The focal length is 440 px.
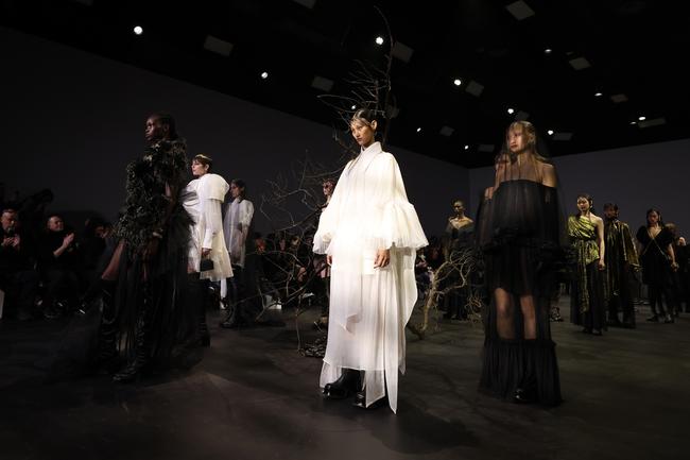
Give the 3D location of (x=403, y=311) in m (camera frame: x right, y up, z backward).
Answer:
(0.32, -0.44, -2.36)

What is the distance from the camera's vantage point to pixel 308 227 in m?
3.84

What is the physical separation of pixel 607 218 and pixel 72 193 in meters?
7.49

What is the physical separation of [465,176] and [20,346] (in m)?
12.6

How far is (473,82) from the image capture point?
30.4 ft

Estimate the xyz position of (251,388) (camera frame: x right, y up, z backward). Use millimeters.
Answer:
(-547, -921, -2541)

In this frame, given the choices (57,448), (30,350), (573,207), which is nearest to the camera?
(57,448)

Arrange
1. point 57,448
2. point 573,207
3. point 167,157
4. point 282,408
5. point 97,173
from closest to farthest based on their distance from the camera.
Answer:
point 57,448, point 282,408, point 167,157, point 97,173, point 573,207

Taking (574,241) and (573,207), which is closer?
(574,241)

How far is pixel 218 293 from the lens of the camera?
22.2ft

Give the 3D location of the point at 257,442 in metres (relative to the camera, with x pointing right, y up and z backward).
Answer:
(-0.35, -0.85, -1.74)

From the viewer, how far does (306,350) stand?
363 cm

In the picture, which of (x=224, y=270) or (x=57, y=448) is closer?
(x=57, y=448)

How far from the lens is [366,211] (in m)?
2.29

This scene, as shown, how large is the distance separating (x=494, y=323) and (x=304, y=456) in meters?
1.38

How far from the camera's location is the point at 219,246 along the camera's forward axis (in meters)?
3.92

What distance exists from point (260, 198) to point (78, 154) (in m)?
3.20

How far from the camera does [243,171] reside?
8398 mm

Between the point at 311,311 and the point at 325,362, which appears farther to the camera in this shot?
the point at 311,311

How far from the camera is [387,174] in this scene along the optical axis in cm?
231

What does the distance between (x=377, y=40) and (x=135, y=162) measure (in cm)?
570

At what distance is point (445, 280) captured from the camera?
6418 mm

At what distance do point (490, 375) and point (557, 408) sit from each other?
367 mm
